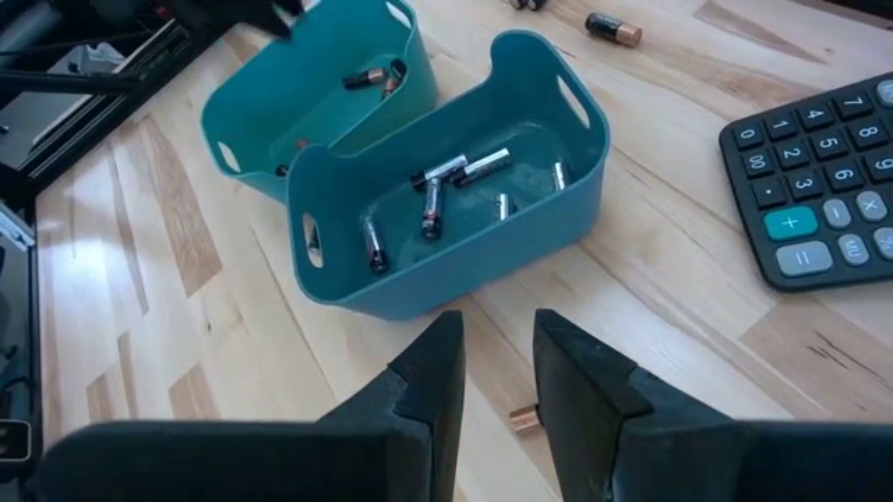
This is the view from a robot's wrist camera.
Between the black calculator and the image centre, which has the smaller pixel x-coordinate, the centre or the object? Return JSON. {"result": "the centre"}
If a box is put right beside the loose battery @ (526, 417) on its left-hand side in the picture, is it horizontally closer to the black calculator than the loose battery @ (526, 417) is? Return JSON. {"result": "no"}
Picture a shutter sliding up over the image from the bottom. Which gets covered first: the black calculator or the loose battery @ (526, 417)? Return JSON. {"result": "the loose battery"}
